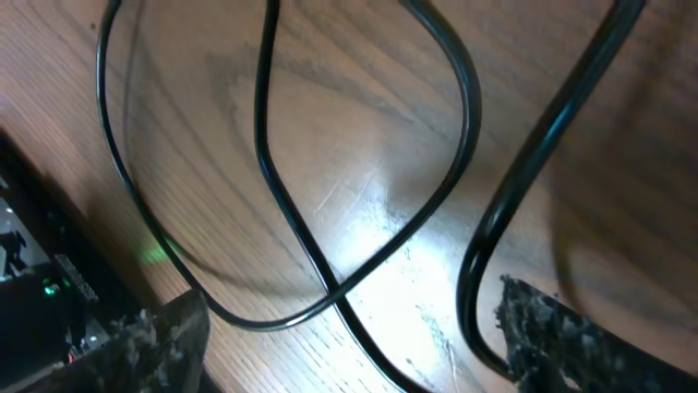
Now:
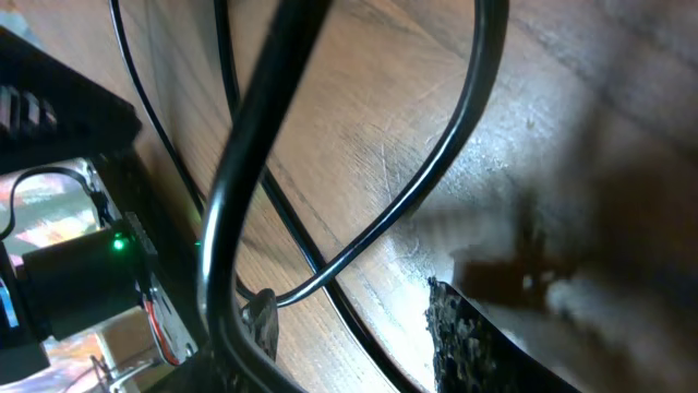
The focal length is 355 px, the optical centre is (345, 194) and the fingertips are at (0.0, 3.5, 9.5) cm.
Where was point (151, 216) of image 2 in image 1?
[82, 259]
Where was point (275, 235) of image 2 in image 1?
[263, 269]
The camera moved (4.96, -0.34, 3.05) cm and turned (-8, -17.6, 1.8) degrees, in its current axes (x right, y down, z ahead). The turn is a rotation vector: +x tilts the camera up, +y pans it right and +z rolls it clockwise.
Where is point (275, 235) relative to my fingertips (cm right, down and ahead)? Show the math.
In image 1: (263, 269)
Lens distortion: small
With the camera's turn undone = (263, 269) rotated by (8, 17.6, -1.8) degrees = (376, 218)
Parallax in x = 376 - 275 = 101 px
Pixels from centre = 376 - 345 = 31 px
Depth = (focal length * move right - pixels from centre * move ahead) / parallax = (355 * 4.96 - 31 * 3.05) / 101 = (1760.8 - 94.55) / 101 = 1666.25 / 101 = 16.5 cm
Right of the camera = (x - centre x) * depth / focal length = (275 - 345) * 16.5 / 355 = -3.3 cm
Down from the camera = (y - centre y) * depth / focal length = (235 - 194) * 16.5 / 355 = 1.9 cm
From the fingertips = (right, down, depth) - fingertips = (-3.3, 1.9, 16.5) - (0.0, 3.5, 9.5) = (-3.3, -1.6, 7.0) cm
If I closed now, would that point be between the fingertips? no
